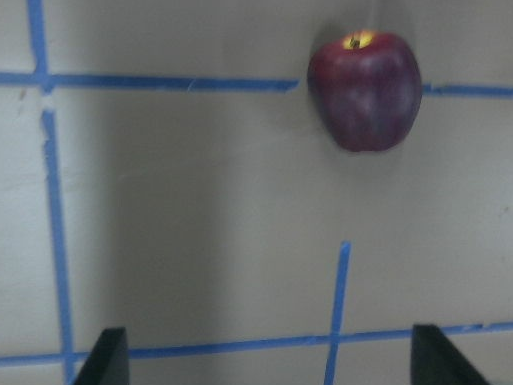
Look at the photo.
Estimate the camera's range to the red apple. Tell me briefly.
It's roughly 29.6cm from the lens.
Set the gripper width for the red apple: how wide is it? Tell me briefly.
Maybe 6.9cm.
